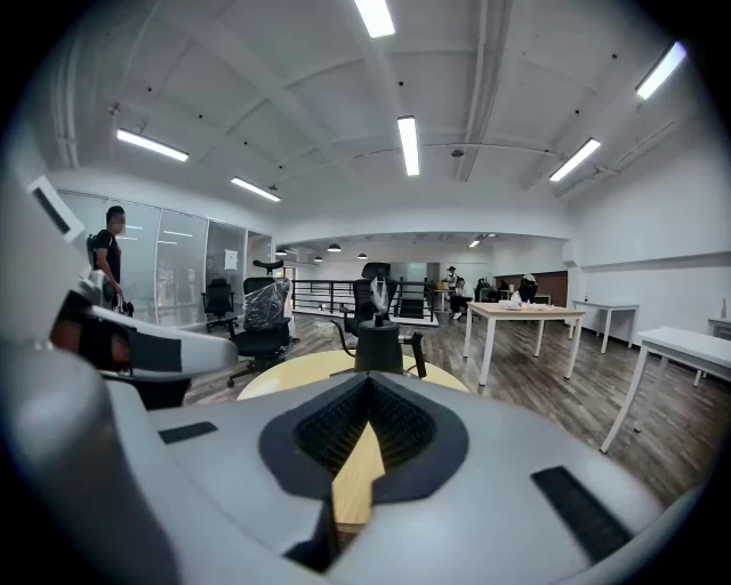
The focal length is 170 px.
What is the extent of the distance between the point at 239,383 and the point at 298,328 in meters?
2.321

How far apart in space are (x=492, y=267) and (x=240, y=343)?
701.0 centimetres

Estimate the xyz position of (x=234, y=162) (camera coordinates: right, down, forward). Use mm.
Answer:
(-3352, -3186, 3121)

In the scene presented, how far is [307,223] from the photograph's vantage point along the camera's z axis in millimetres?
5112

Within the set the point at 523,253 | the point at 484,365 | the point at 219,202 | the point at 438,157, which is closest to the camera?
the point at 484,365

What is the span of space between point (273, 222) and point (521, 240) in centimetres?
888.2

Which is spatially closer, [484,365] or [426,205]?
[484,365]

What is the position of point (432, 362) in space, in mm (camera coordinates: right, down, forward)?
(873, 997, 2150)

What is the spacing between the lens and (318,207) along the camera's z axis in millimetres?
4960

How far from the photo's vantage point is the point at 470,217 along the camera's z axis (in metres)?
3.661

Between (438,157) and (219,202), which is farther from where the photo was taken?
(219,202)

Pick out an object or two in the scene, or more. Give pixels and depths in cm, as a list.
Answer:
- kettle (378, 344): 44.7 cm

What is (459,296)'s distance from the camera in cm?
473.1

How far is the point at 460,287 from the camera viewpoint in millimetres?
4744

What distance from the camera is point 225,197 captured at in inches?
146.79

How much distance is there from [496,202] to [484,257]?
7.810 ft

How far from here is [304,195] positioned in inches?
200.45

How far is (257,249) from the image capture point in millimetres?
5458
